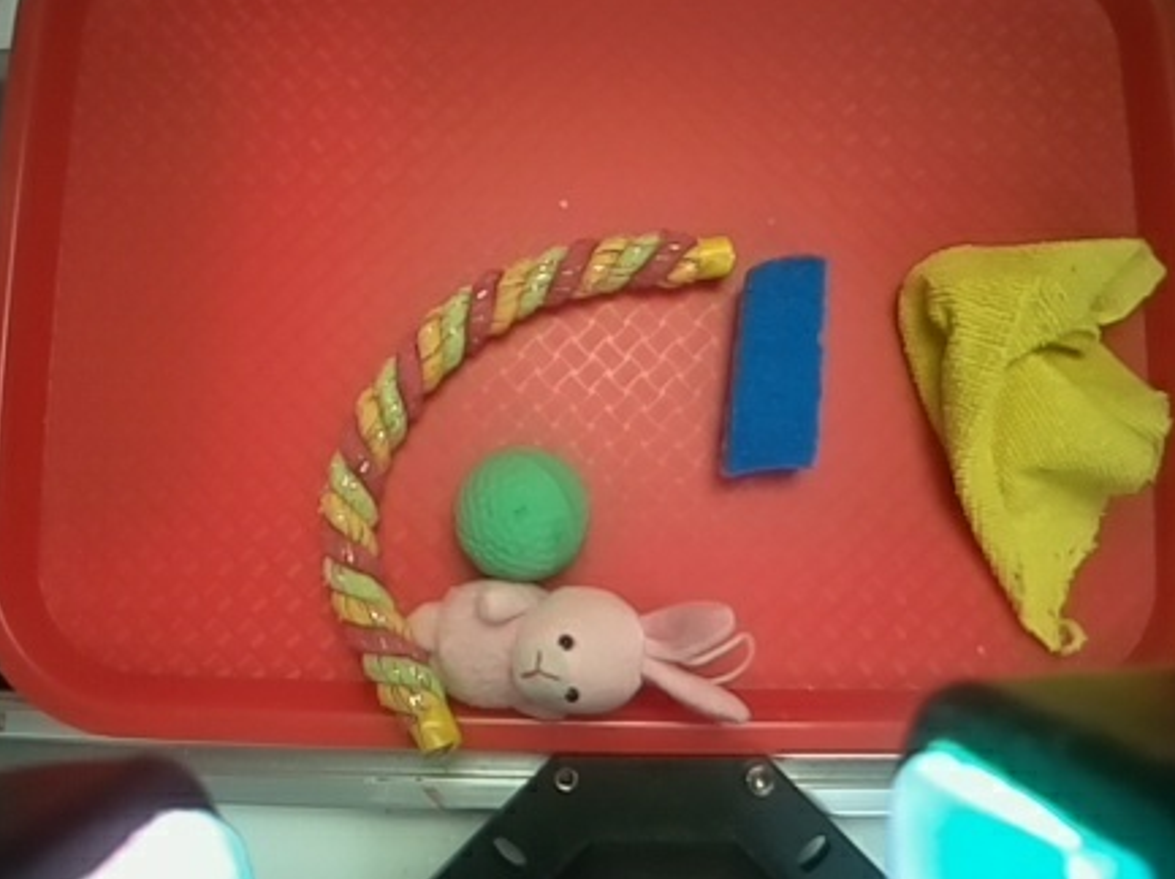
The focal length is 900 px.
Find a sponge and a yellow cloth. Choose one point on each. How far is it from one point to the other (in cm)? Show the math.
Sponge: at (777, 345), depth ≈ 28.3 cm
Yellow cloth: at (1048, 432), depth ≈ 28.0 cm
Gap in the image plane ≈ 9.1 cm
Depth gap = 28.3 - 28.0 = 0.3 cm
Straight-line distance = √(gap in the image plane² + depth gap²) = √(9.1² + 0.3²) = 9.1 cm
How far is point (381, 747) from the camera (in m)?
0.28
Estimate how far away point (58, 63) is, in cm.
29.6
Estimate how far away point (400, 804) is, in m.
0.29
